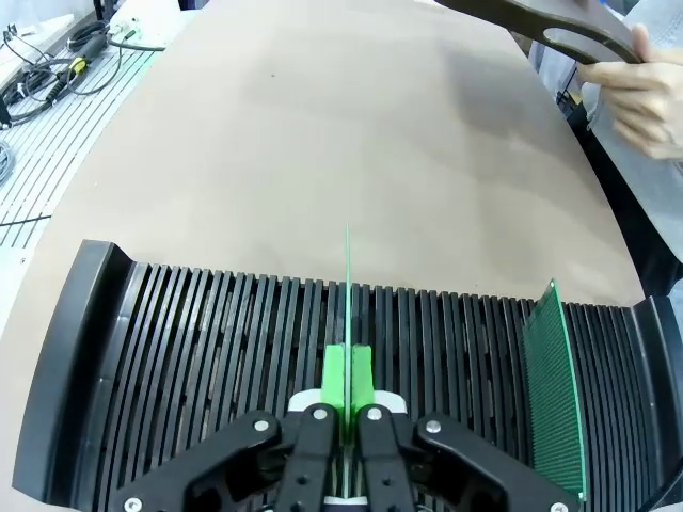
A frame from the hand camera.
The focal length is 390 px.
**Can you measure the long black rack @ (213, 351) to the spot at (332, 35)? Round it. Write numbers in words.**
Fifty centimetres.

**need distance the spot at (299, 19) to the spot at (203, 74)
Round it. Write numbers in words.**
Twenty-two centimetres.

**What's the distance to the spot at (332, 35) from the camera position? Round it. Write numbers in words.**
Fifty-one centimetres.

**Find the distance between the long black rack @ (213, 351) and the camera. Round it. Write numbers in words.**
Twenty-three centimetres.

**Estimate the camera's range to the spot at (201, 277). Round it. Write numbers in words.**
Twenty-six centimetres.

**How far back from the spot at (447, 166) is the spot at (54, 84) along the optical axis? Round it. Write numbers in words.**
Twenty-nine centimetres.

